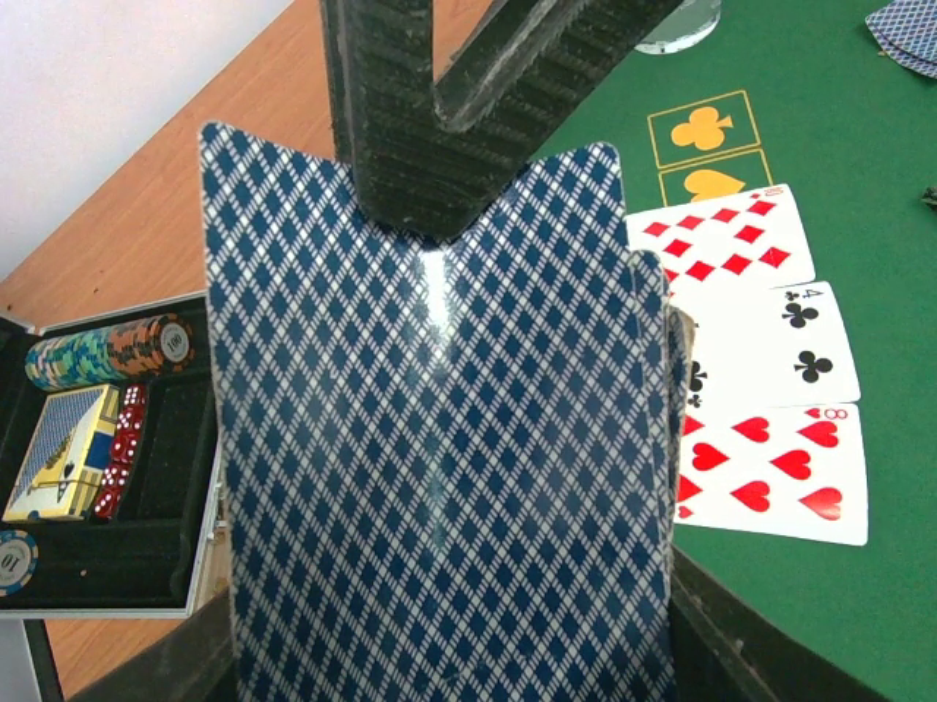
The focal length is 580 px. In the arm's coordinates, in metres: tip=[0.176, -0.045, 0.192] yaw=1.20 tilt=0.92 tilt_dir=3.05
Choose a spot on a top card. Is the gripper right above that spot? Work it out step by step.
Top card: pixel (743, 240)
Where the gripper would land: (471, 562)
Offset right in the image ≈ 0.084 m
Offset up in the image ≈ 0.169 m
Image right, in the arm's axes = (cos(yaw), sin(yaw)) = (cos(1.20), sin(1.20)) = (0.362, 0.932)
Image up, in the arm's axes = (-sin(yaw), cos(yaw)) = (-0.932, 0.362)
Move = offset right * image right + offset up * image up = 0.084 * (0.362, 0.932) + 0.169 * (-0.932, 0.362) = (-0.127, 0.139) m
New position = tip + move = (0.176, -0.045) + (-0.127, 0.139) = (0.049, 0.094) m
Length of the move = sqrt((-0.127)^2 + 0.139^2) = 0.188 m
Lined up (within 0.02 m)? 0.188 >= 0.02, so no
